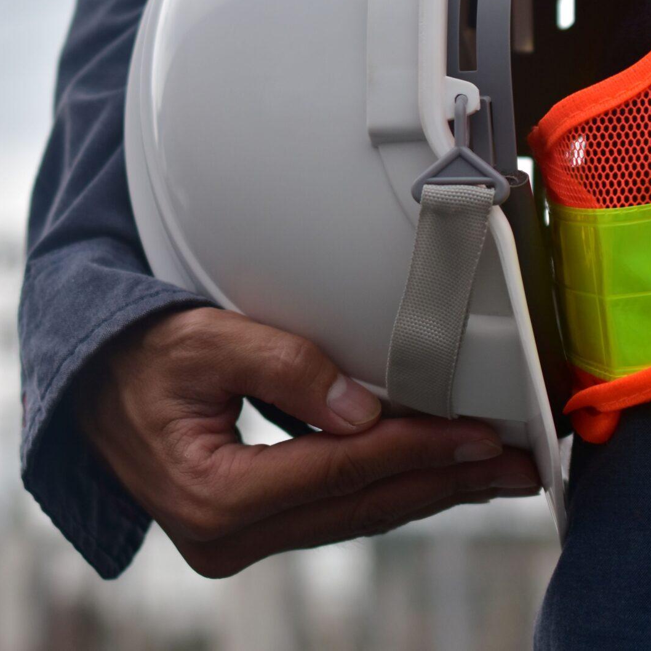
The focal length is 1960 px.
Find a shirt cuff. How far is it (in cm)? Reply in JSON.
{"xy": [55, 415], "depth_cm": 72.8}
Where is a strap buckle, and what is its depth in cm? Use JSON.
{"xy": [463, 163], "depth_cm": 61.7}
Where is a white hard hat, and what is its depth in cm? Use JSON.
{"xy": [371, 81], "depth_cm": 64.5}
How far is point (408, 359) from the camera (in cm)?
64.2
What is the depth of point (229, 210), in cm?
69.8
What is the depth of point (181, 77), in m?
0.72
